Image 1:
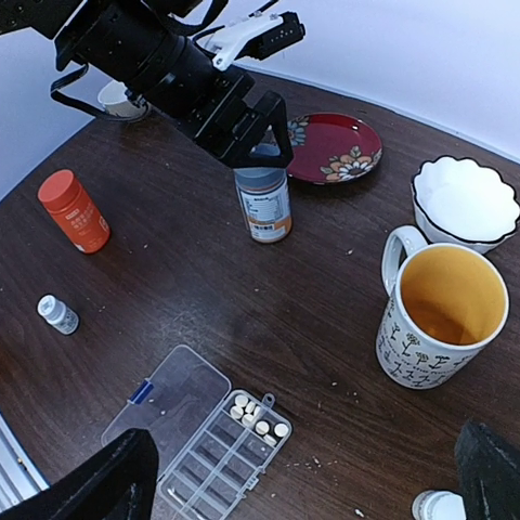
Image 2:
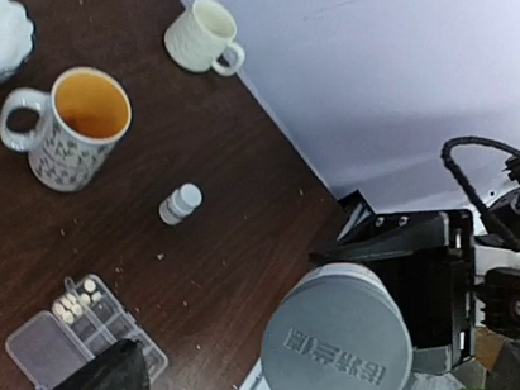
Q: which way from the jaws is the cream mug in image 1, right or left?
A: Right
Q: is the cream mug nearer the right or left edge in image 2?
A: Left
